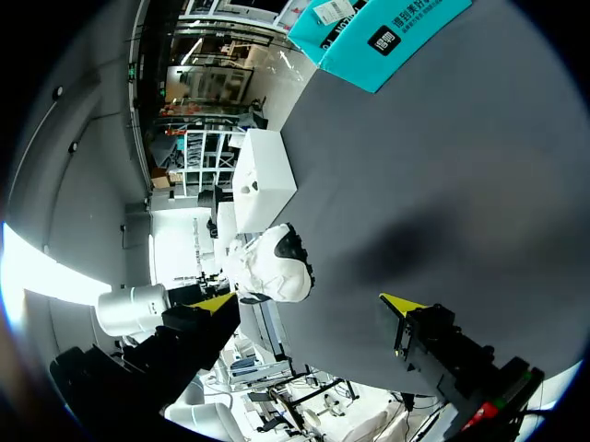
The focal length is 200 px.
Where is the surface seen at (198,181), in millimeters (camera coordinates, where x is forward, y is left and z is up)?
(4377, 2877, 1167)

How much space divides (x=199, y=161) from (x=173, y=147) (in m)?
0.80

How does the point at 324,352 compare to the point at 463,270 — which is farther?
the point at 324,352

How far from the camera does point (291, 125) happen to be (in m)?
0.67

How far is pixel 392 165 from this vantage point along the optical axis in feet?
1.12

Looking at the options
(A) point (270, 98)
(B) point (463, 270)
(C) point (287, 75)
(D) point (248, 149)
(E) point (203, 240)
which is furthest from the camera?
(E) point (203, 240)

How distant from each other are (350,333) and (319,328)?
16.2 cm

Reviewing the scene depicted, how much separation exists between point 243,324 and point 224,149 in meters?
3.61

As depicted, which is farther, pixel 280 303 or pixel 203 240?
pixel 203 240

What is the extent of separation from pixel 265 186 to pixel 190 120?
10.357 ft

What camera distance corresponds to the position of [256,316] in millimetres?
1347

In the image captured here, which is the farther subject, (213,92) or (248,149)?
(213,92)

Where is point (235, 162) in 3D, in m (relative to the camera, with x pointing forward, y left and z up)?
(4.163, 1.730, 1.510)

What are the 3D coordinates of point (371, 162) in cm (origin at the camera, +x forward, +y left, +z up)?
(38.5, -13.5, 13.8)

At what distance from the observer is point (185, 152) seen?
296.5cm

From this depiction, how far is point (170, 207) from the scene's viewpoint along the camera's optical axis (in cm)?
412.1

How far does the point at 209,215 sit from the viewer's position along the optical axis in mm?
4587

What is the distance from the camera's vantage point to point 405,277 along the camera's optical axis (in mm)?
334

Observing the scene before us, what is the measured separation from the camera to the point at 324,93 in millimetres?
486

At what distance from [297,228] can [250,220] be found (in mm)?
220

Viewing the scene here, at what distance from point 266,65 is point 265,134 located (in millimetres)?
3952

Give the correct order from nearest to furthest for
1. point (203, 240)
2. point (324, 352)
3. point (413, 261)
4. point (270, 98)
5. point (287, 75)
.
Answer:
1. point (413, 261)
2. point (324, 352)
3. point (287, 75)
4. point (270, 98)
5. point (203, 240)

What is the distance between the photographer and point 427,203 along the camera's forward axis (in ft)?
0.95
